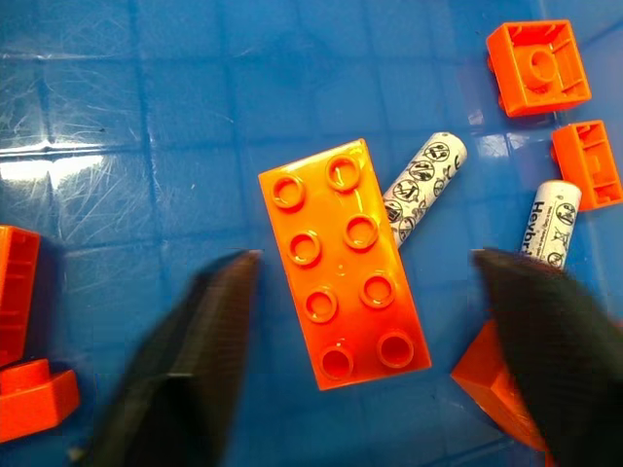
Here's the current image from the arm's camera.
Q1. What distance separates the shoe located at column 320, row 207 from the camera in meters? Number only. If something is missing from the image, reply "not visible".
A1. not visible

Q2. How far into the scene is the long orange eight-stud block located at column 343, row 266, counting from the camera in meters? Number only. If something is missing from the image, reply "not visible".
A2. 0.102

Q3. farther from camera: the spot at column 348, row 179 or the spot at column 430, row 61?
A3. spot at column 430, row 61

Q4. hey which is further back, the spot at column 285, row 46 or the spot at column 124, row 277
A4. spot at column 285, row 46

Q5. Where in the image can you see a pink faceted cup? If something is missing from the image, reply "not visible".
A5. not visible

